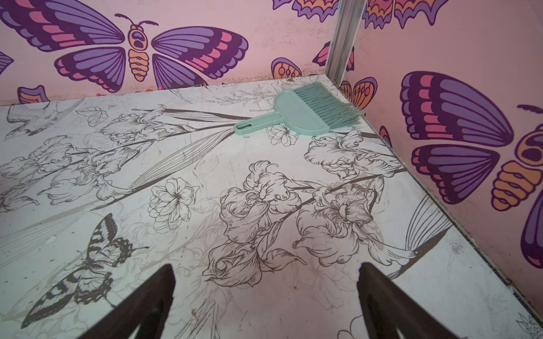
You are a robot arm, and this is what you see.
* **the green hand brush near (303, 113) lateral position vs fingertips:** 6 cm right
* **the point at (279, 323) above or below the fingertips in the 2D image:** below
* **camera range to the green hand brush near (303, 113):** 32 cm
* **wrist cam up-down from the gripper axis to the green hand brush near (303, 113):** 2 cm up
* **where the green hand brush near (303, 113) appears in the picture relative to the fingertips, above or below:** above
